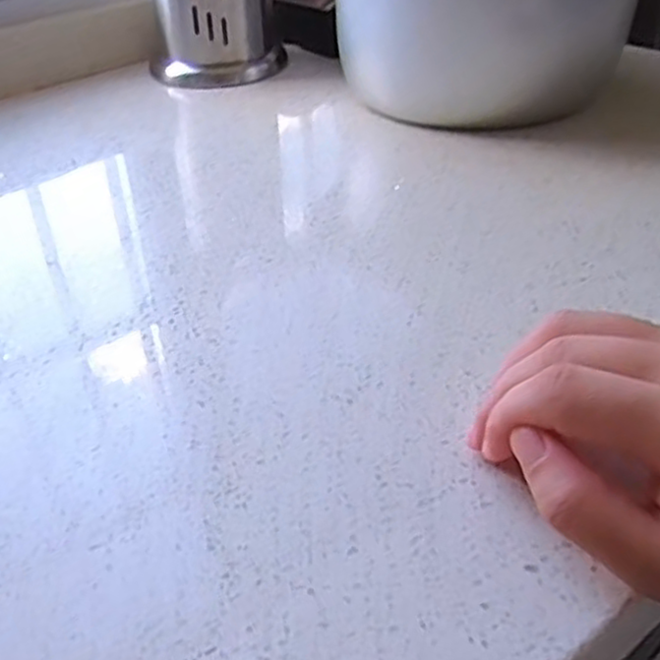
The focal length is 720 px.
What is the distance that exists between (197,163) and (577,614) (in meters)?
0.364

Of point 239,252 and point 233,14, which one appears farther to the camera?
point 233,14

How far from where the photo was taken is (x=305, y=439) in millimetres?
270

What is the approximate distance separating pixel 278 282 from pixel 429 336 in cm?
8.2

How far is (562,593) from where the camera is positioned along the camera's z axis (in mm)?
217

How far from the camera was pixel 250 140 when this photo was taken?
0.509 meters

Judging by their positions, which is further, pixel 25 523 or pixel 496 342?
pixel 496 342

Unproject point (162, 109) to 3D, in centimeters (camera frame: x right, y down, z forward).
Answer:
(-13.0, -16.9, 56.0)

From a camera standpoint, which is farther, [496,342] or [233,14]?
[233,14]

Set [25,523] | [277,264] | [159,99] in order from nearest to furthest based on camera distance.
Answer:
[25,523]
[277,264]
[159,99]

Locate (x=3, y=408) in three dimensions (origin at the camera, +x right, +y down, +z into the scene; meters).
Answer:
(-0.134, 0.032, 0.285)

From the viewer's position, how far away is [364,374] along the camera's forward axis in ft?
0.984

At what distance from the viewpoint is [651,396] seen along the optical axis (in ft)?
0.671

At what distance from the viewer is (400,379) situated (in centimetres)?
29.8

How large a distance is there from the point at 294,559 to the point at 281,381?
0.089 m

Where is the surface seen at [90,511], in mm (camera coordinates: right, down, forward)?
(-83, 63, 241)

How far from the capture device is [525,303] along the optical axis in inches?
13.49

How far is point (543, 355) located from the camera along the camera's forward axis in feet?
0.775

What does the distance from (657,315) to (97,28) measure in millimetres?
516

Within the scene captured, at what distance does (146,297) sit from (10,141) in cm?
25.8

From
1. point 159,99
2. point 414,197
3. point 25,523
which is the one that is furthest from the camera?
point 159,99

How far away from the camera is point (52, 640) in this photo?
201mm
